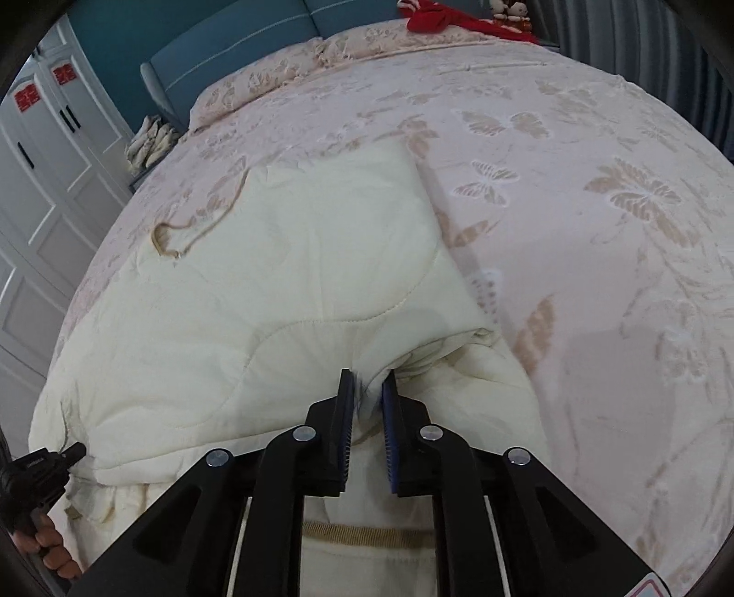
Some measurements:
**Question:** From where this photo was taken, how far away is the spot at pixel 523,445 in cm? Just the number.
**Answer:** 9.8

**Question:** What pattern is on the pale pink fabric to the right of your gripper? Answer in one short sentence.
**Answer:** It has a pattern of tan and white flowers and leaves.

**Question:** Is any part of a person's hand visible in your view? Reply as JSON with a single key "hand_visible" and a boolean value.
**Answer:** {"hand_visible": true}

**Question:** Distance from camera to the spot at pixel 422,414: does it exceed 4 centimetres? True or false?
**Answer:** True

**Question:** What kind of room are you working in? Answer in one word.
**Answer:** Bedroom

